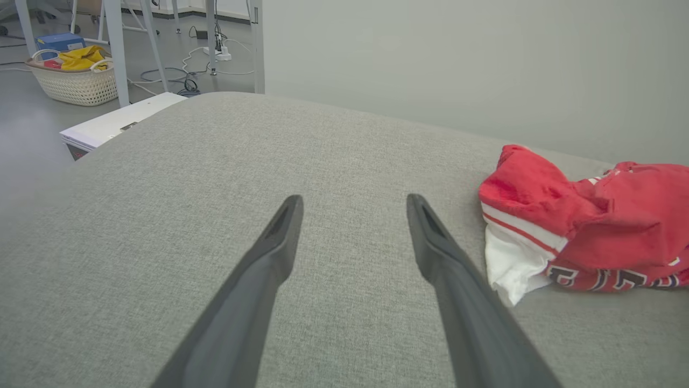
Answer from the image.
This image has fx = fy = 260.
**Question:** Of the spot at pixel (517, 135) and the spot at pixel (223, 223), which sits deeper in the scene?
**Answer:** It's the spot at pixel (517, 135).

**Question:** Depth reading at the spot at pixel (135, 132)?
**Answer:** Roughly 13.0 inches from the viewpoint.

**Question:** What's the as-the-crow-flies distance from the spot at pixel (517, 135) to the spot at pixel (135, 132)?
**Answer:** That's roughly 31.2 inches.

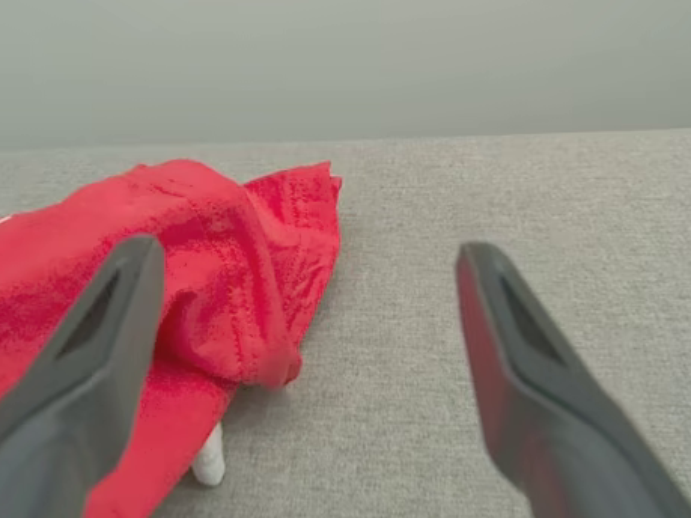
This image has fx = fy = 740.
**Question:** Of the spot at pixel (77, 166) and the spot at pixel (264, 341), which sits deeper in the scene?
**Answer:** It's the spot at pixel (77, 166).

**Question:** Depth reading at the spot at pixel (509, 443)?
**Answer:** Roughly 3.5 inches from the viewpoint.

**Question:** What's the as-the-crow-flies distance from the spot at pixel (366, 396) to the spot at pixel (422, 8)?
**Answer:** That's roughly 16.7 inches.

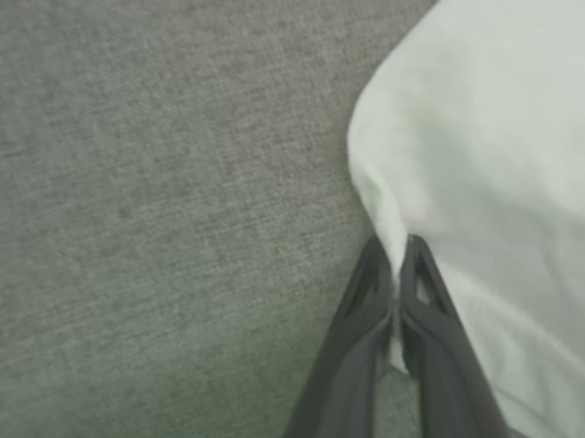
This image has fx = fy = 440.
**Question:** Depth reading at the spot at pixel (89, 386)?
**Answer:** Roughly 3.9 inches from the viewpoint.

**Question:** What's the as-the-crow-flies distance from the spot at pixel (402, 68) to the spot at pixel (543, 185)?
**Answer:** That's roughly 1.6 inches.

